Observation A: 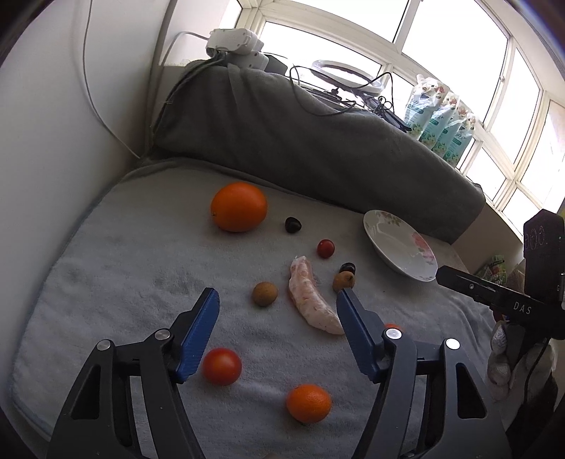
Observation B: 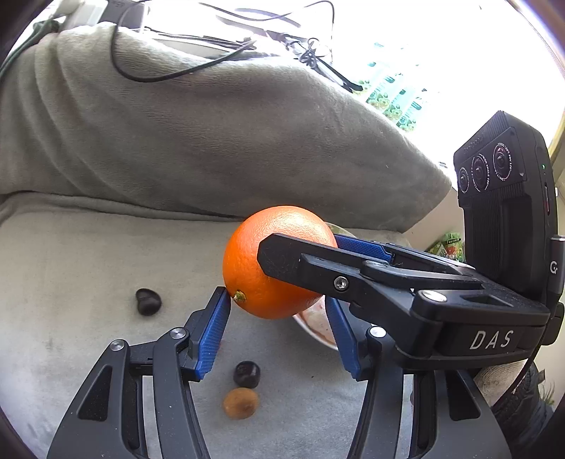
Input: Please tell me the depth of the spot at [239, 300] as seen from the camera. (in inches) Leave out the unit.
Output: 4.1
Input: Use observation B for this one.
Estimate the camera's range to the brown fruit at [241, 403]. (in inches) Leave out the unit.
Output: 4.8
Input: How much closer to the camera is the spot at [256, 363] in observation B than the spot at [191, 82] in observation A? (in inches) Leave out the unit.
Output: 3.9
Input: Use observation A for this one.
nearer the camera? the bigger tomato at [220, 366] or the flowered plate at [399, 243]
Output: bigger tomato
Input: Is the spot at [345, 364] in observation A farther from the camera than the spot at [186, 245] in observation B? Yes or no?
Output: No.
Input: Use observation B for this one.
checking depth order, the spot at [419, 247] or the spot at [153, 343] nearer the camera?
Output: spot at [153, 343]
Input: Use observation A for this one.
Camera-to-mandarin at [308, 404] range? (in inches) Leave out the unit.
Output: 4.9
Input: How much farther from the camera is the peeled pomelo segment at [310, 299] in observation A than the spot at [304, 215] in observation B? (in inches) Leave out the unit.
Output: 3.7
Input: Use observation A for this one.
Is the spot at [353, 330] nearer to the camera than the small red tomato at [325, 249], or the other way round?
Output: spot at [353, 330]
